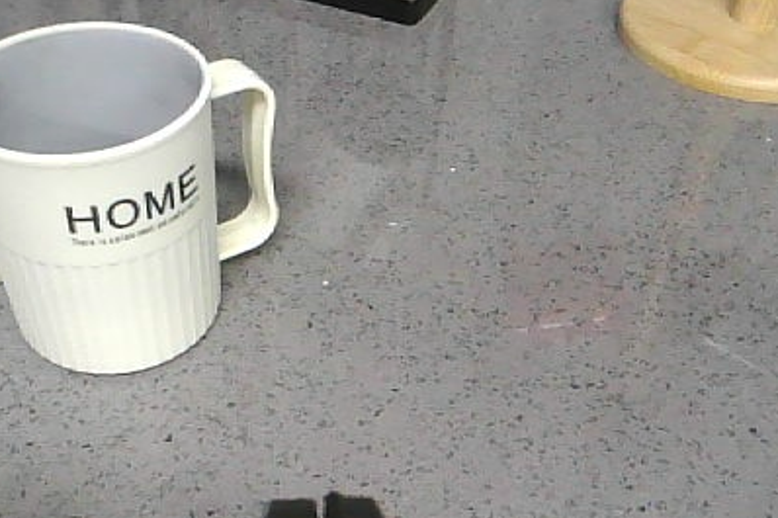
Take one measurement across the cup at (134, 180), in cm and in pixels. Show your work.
Physical size ≈ 11.8 cm
Endpoints: (78, 23), (193, 343)
Size in pixels = √((193 - 78)² + (343 - 23)²) = 340 px
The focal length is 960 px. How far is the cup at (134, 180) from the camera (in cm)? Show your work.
Depth = focal length × physical size / size in pixels = 960 × 11.8 / 340 = 33.3 cm
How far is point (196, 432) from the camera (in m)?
0.327
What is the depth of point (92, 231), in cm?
29.7
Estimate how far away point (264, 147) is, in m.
0.361
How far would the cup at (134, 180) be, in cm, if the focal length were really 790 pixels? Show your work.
Depth = focal length × physical size / size in pixels = 790 × 11.8 / 340 = 27.4 cm
